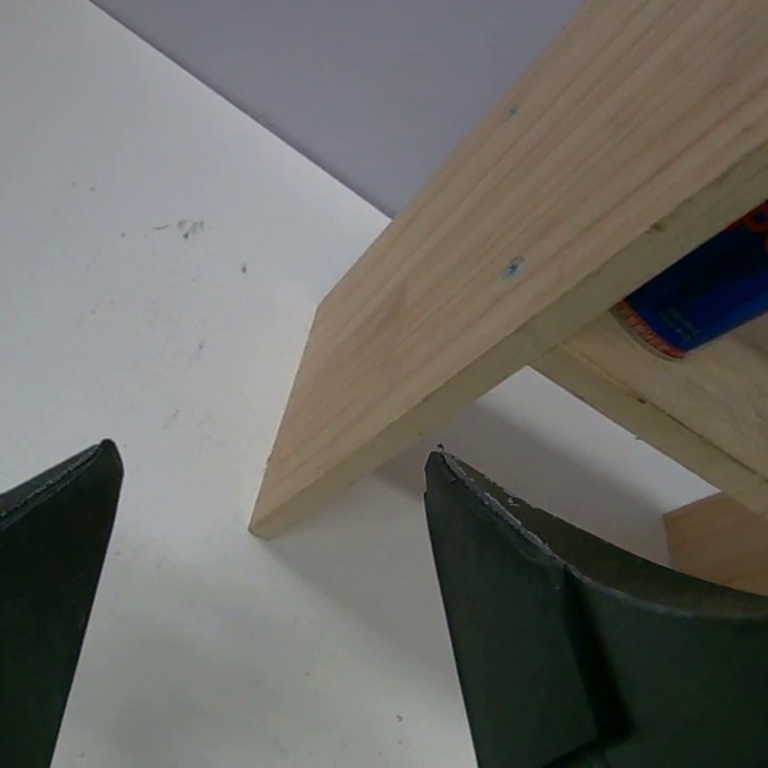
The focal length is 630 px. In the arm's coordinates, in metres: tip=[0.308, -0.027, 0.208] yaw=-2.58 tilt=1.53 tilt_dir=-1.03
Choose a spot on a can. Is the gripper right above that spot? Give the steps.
Can: at (751, 268)
Spot straight below the gripper: (68, 643)
Gap right in the image ≈ 0.140 m
Gap up in the image ≈ 0.082 m
Image right, in the arm's axes = (cos(yaw), sin(yaw)) = (cos(-2.58), sin(-2.58)) = (-0.846, -0.533)
Image up, in the arm's axes = (-sin(yaw), cos(yaw)) = (0.533, -0.846)
Move = gap right × image right + gap up × image up = 0.140 × (-0.846, -0.533) + 0.082 × (0.533, -0.846) = (-0.075, -0.144) m
Goal = tip + move = (0.308, -0.027) + (-0.075, -0.144) = (0.233, -0.171) m
Distance to move = √((-0.075)² + (-0.144)²) = 0.162 m
Lined up (within 0.02 m)? 0.162 ≥ 0.02, so no
